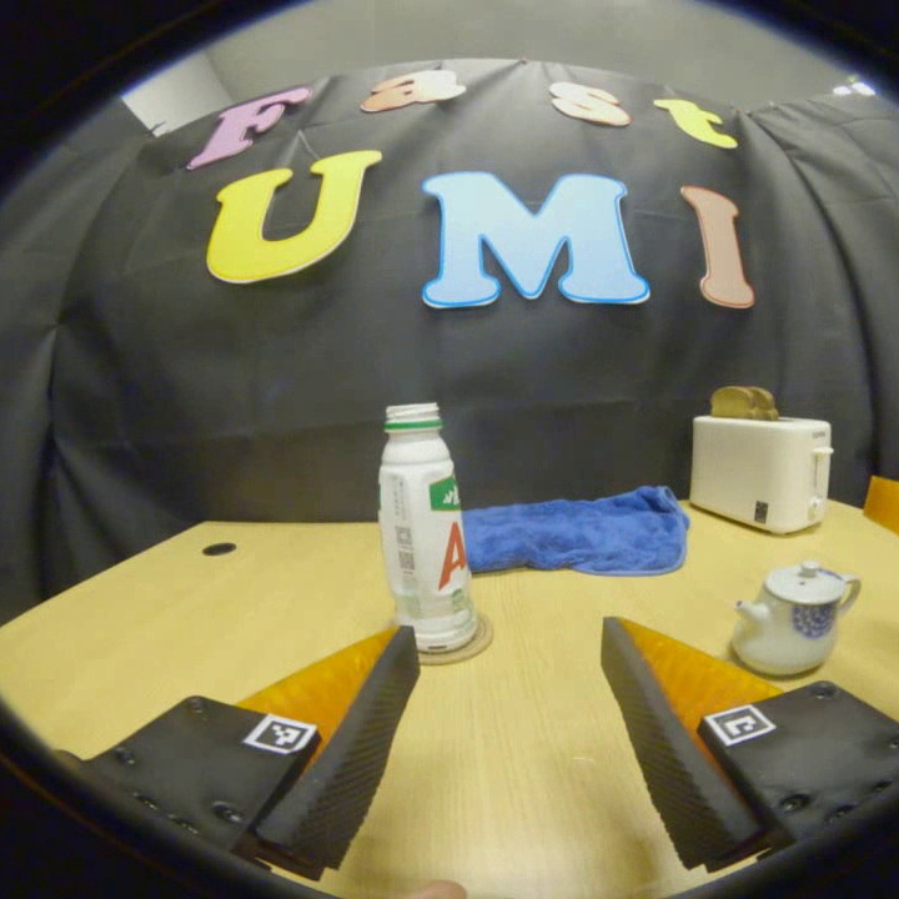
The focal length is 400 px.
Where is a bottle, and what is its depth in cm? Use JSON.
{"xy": [420, 497], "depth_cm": 25.4}
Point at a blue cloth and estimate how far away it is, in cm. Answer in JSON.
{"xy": [619, 535], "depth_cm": 46.1}
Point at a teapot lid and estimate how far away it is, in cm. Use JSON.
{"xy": [808, 584], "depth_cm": 18.0}
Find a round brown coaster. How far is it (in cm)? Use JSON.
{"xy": [480, 641], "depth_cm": 28.8}
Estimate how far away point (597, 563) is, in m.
0.41
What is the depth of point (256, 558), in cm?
47.1
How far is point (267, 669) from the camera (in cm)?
23.6
